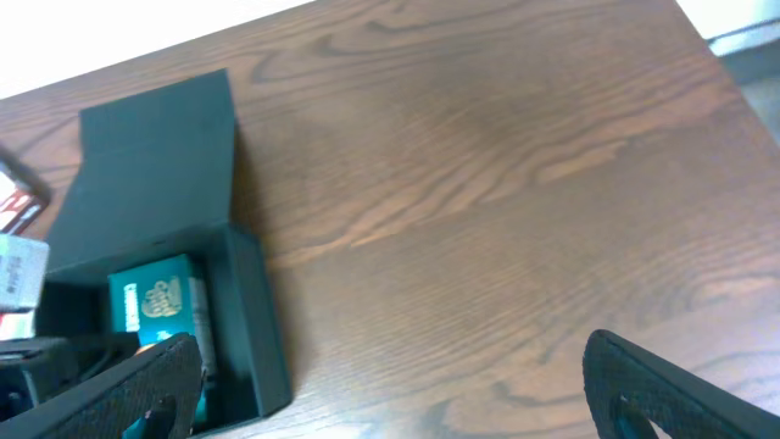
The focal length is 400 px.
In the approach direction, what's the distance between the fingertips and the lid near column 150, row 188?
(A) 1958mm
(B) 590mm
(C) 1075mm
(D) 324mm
(D)
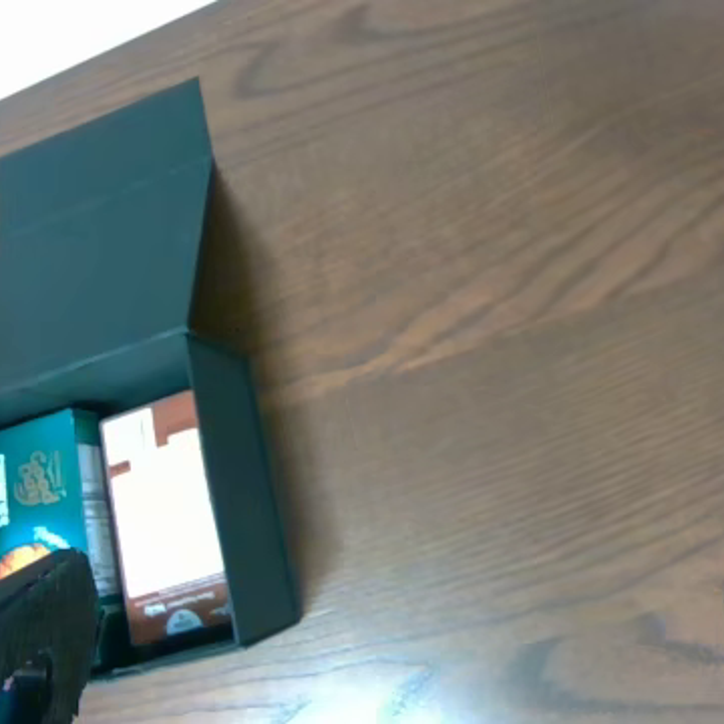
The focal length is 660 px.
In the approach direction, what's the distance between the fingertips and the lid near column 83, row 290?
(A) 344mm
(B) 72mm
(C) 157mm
(A)
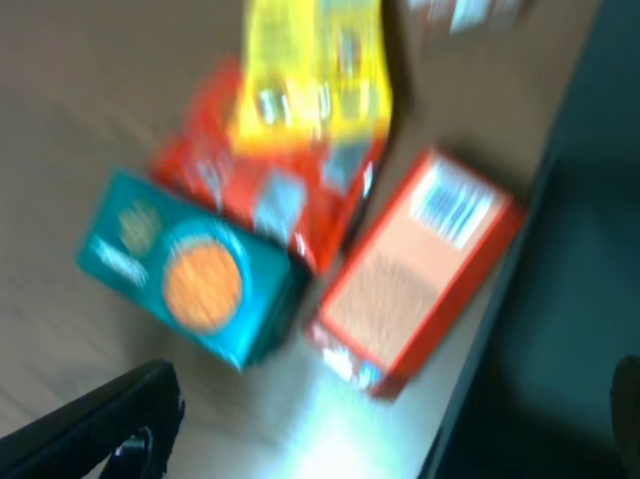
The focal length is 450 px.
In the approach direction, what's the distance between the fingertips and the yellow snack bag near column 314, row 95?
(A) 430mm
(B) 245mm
(B)
